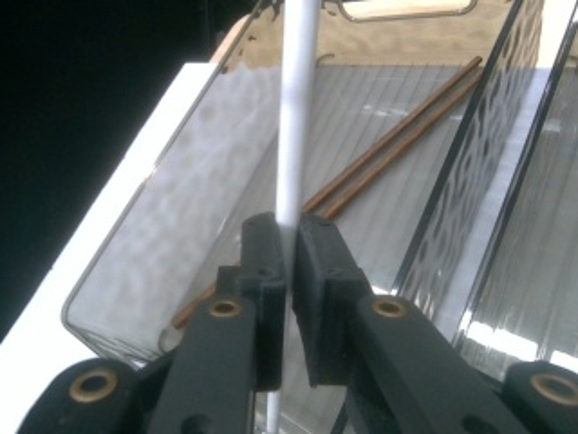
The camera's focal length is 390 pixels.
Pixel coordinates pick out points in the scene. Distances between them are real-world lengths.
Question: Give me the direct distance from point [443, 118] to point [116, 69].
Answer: approx 95.3 cm

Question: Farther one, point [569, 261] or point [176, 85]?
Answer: Point [176, 85] lies farther out.

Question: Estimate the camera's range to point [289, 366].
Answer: 20.9 cm.

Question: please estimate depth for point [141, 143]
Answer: Point [141, 143] sits about 37.4 cm away.

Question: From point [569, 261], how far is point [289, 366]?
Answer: 13.9 cm

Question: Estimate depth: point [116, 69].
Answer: I'd estimate 96.5 cm.

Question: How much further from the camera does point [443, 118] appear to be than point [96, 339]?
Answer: Around 4.9 cm deeper.

